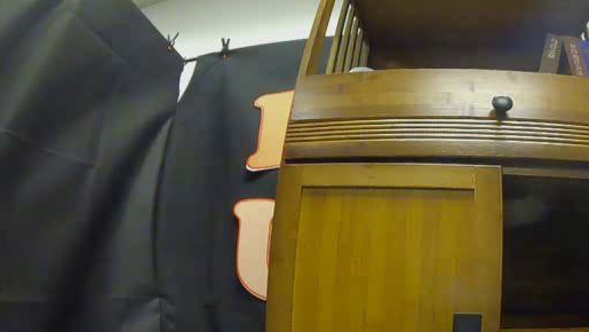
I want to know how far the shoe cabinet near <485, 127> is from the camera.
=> 35.1 cm
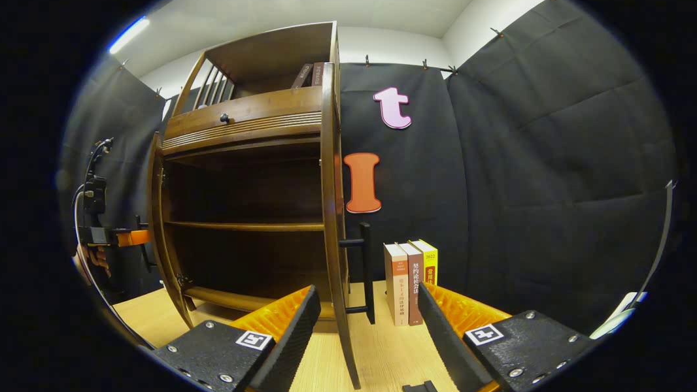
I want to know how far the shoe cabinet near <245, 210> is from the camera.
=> 85.4 cm
